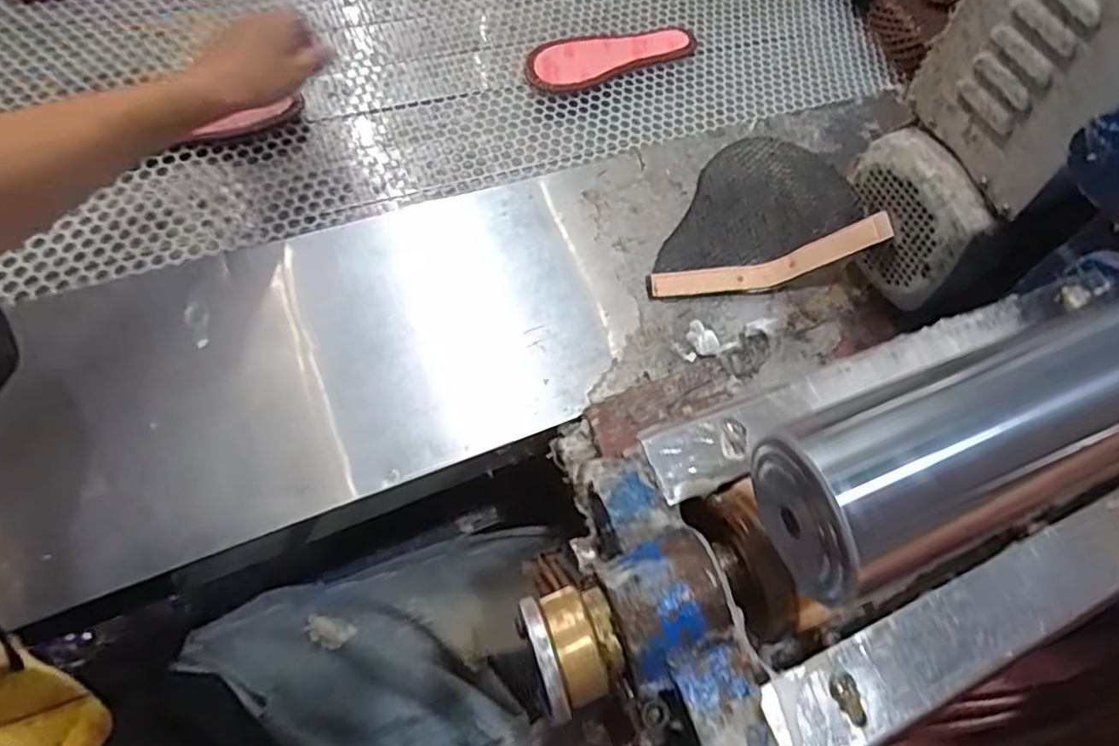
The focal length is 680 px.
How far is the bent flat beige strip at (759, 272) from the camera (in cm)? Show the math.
Edge pixels: (651, 298), (894, 233)
Actual span ~ 22.9 cm
Span in pixels = sqrt((894 - 651)**2 + (298 - 233)**2) = 252 px
Distance = focal length * actual span / span in pixels = 680 * 22.9 / 252 = 61.8 cm
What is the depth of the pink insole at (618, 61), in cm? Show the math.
Edge pixels: (524, 75), (696, 45)
Actual span ~ 21.3 cm
Span in pixels = sqrt((696 - 524)**2 + (75 - 45)**2) = 175 px
Distance = focal length * actual span / span in pixels = 680 * 21.3 / 175 = 82.8 cm
